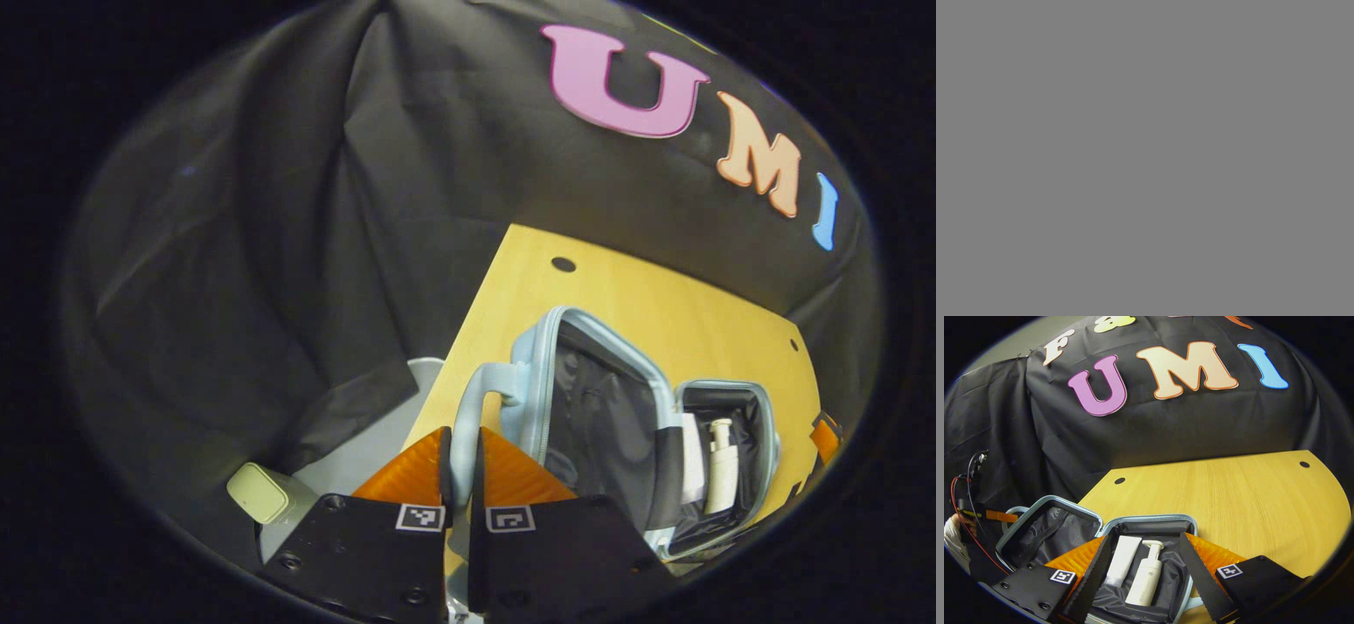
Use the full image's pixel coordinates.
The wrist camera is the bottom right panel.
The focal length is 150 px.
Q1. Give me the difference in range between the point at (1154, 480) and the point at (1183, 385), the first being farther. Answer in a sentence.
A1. It's 15 centimetres farther away.

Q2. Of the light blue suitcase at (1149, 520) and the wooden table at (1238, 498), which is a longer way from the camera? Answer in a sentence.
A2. I'd go with the wooden table.

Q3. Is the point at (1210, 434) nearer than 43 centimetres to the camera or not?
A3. Nope

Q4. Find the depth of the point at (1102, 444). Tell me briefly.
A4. 78 centimetres or so.

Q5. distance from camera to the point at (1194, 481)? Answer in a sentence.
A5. It's roughly 58 centimetres from the lens.

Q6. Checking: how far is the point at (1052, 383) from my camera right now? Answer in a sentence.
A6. It's 58 centimetres away.

